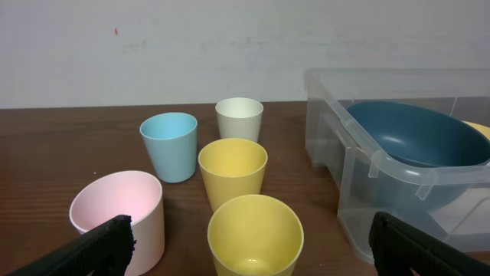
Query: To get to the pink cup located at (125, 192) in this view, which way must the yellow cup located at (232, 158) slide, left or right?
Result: left
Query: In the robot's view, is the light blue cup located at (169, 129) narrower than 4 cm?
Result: Nope.
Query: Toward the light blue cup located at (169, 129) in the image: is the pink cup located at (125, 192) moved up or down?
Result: up
